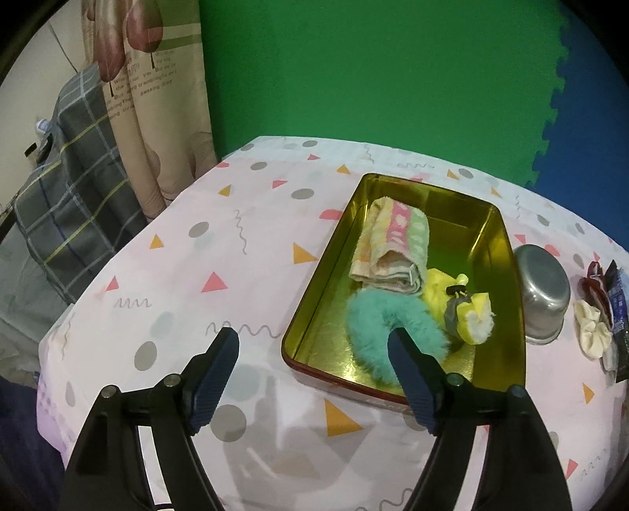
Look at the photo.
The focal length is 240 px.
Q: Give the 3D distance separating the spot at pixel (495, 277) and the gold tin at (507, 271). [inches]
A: around 1.0in
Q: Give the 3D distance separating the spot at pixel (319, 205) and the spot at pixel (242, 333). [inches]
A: around 7.5in
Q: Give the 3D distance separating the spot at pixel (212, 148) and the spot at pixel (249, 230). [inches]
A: around 15.7in
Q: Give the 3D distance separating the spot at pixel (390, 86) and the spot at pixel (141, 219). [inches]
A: around 29.7in
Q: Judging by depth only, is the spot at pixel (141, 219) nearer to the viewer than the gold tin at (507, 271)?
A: no
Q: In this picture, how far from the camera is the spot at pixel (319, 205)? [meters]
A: around 0.310m
